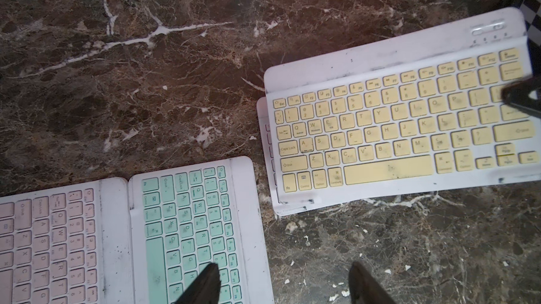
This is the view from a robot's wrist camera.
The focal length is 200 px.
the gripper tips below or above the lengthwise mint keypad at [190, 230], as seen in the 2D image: below
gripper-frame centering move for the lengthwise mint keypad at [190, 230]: left by 0.109 m / down by 0.091 m
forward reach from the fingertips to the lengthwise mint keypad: 0.115 m
